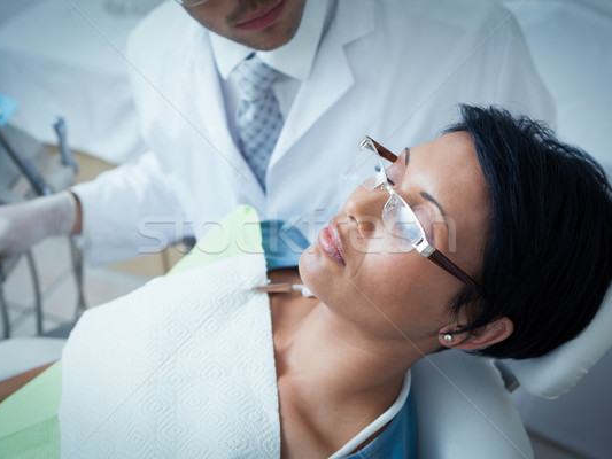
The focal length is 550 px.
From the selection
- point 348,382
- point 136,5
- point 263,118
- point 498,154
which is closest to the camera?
point 498,154

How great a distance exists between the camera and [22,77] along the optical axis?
196cm

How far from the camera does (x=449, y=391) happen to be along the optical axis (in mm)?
803

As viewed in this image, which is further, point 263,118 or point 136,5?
point 136,5

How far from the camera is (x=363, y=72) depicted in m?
1.07

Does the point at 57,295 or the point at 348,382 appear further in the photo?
the point at 57,295

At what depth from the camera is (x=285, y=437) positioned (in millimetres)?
791

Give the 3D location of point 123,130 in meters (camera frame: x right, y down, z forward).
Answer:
(-0.64, -0.35, 1.94)

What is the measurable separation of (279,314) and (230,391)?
178 millimetres

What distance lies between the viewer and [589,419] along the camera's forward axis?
1263mm

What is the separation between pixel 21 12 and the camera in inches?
79.8

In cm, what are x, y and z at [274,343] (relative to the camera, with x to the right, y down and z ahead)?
(-5, 19, 92)

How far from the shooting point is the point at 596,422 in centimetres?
126

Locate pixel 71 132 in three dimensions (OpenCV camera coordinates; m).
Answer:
(-0.86, -0.35, 2.01)

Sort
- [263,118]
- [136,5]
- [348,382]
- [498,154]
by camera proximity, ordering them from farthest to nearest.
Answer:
1. [136,5]
2. [263,118]
3. [348,382]
4. [498,154]

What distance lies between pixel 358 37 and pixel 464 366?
0.63 meters

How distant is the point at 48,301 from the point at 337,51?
1.36m

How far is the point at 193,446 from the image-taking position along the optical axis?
783mm

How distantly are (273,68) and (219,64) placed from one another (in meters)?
0.13

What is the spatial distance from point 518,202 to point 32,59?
1792 millimetres

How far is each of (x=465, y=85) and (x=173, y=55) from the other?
0.60 m

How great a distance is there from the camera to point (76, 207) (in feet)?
3.93

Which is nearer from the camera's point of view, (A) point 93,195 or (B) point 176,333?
(B) point 176,333
